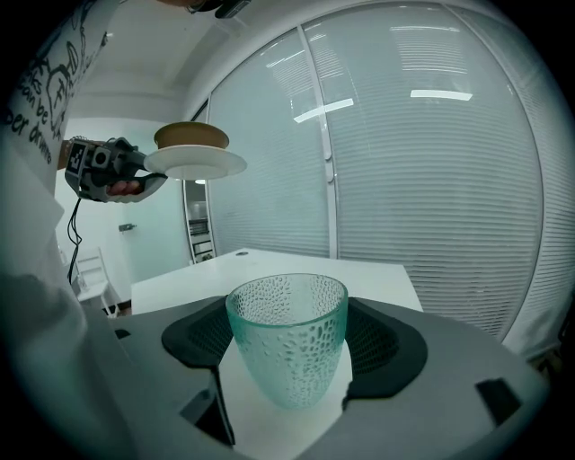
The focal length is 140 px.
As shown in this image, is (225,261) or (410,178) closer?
(410,178)

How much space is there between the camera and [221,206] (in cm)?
103.1

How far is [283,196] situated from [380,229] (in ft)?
1.607

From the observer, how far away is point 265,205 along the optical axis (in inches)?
30.95

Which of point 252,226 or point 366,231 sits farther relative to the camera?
point 252,226

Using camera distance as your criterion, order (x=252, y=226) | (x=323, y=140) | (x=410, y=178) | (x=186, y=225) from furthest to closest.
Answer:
(x=186, y=225)
(x=252, y=226)
(x=323, y=140)
(x=410, y=178)

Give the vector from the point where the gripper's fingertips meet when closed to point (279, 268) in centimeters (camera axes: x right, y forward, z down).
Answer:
(-2.3, 38.0, 8.8)

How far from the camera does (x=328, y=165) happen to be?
52.4cm

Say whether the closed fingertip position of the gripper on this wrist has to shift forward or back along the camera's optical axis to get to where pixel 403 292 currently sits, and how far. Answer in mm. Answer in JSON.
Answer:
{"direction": "forward", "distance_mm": 144}

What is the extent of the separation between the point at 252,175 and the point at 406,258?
3.013ft

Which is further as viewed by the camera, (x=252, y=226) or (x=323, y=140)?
(x=252, y=226)

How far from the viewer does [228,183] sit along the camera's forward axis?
94.4 centimetres

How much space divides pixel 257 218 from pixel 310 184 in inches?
15.63

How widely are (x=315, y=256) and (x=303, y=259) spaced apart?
130mm

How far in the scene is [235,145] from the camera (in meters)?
0.848

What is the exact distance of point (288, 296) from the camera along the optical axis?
0.342 ft

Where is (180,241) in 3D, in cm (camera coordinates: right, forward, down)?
(-147.0, 156.0, 15.6)

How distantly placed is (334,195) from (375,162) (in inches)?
8.54

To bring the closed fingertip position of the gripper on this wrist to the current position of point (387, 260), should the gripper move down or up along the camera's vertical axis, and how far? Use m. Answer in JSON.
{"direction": "down", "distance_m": 0.076}

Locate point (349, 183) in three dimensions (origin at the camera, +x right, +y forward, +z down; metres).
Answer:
(0.255, 0.522, -0.193)

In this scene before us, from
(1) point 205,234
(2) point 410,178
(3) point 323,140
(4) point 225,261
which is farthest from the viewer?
(1) point 205,234

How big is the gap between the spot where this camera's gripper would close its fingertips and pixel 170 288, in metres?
0.458

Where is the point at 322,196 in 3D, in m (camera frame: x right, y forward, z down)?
(0.160, 0.597, -0.153)

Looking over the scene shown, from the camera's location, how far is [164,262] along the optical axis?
1.374 metres

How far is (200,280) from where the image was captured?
0.402 m

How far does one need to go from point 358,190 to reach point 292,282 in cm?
53.3

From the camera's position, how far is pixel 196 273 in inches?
17.97
